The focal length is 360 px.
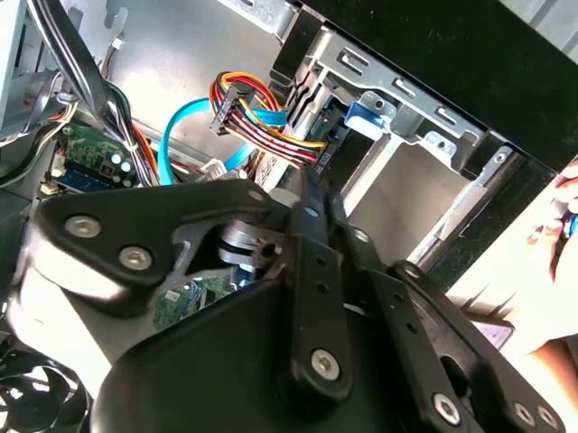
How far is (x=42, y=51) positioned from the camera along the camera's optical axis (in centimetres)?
26.6

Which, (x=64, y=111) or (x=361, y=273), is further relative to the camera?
(x=64, y=111)

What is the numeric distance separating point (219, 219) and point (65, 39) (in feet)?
0.443

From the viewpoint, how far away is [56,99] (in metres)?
0.254

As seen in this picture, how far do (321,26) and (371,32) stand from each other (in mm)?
18

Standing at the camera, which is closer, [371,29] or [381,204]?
[371,29]

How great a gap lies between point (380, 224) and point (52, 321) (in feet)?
0.747

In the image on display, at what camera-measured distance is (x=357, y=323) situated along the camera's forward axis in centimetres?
8.9

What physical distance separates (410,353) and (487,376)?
0.089ft

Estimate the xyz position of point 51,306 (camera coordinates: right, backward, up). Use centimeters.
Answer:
(-4.7, -7.1, -1.8)

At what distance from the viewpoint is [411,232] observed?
225 mm

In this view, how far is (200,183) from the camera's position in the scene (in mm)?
103

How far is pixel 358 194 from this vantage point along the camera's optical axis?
0.576ft

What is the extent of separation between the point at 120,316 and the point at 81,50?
0.154 meters

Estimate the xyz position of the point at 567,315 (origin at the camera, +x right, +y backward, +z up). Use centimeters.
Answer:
(30.9, -39.1, -11.2)

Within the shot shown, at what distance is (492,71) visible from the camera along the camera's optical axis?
134 millimetres

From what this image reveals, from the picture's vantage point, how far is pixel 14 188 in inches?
12.63

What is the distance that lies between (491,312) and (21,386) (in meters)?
0.500

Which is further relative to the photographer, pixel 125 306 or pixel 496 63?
pixel 496 63

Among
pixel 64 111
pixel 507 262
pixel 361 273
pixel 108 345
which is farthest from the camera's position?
pixel 507 262

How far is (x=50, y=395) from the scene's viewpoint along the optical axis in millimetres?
320

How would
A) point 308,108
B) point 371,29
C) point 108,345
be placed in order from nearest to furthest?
point 108,345 → point 371,29 → point 308,108

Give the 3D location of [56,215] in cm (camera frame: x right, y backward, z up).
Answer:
(-4.6, -7.0, 0.0)
